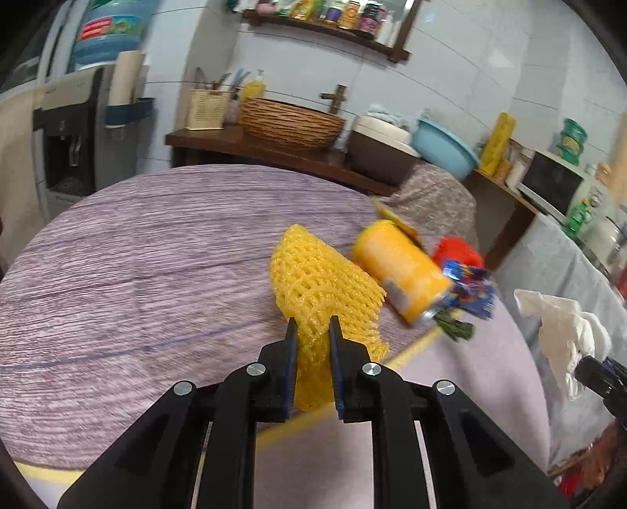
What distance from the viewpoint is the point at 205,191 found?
34.6 cm

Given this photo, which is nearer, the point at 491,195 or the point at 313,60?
the point at 313,60

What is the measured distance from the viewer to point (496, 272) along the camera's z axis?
711 millimetres

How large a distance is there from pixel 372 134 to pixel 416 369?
649 mm

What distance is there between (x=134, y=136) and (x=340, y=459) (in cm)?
100.8

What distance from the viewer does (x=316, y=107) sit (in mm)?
957

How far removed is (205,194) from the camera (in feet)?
1.112

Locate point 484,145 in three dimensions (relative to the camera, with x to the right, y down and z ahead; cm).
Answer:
(90.2, -62.8, 92.8)

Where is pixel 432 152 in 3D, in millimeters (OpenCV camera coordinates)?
(440, -415, 755)

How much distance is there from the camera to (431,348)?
0.239m

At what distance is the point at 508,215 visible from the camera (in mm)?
889

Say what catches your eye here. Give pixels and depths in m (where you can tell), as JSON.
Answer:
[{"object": "yellow foam fruit net", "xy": [321, 282]}, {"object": "yellow can", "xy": [404, 270], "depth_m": 0.234}, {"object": "round purple-clothed table", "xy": [137, 255], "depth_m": 0.208}]

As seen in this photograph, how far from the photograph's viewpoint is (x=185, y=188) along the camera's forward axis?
33.4 centimetres

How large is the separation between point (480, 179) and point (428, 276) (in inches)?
52.25

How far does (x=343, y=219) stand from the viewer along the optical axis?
407mm

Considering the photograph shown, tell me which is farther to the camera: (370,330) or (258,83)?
(258,83)

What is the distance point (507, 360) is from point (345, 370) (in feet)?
1.161

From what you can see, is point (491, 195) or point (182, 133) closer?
point (182, 133)
